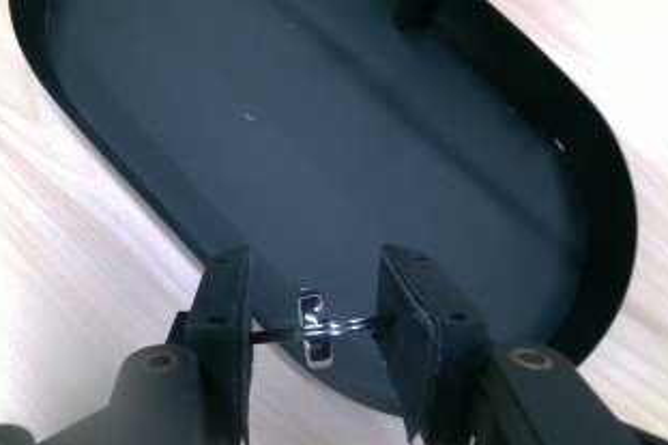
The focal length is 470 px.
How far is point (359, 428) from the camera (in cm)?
20.1
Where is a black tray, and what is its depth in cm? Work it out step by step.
Location: (321, 134)
Edge pixels: (83, 131), (630, 192)
Apparent span = √((630 − 83)² + (192 − 131)²) = 550 px
True span ≈ 23.6 cm
Depth = focal length × true span ÷ apparent span = 470 × 23.6 ÷ 550 = 20.2 cm
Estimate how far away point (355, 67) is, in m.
0.218
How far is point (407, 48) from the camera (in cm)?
21.8
